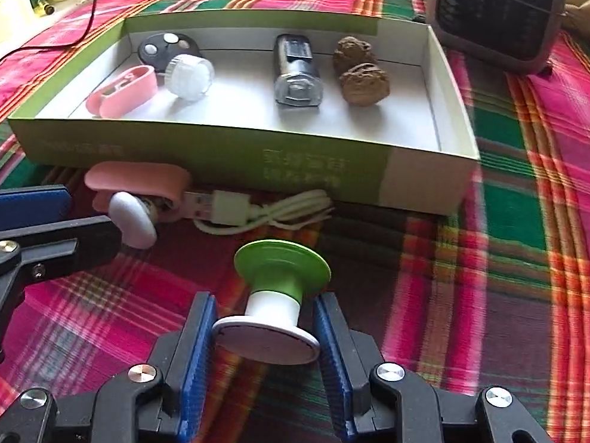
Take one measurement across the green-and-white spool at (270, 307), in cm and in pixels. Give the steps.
Actual size ≈ 3.9 cm
Edge pixels: (263, 361), (281, 241)
Apparent size = √((281 - 263)² + (361 - 241)²) = 121 px
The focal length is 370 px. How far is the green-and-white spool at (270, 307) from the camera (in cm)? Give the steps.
Depth = focal length × actual size / apparent size = 370 × 3.9 / 121 = 11.9 cm
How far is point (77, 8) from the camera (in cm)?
45.7
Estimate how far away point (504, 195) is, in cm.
15.9
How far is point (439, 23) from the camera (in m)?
0.249
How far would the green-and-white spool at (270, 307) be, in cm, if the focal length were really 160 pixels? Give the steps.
Depth = focal length × actual size / apparent size = 160 × 3.9 / 121 = 5.2 cm
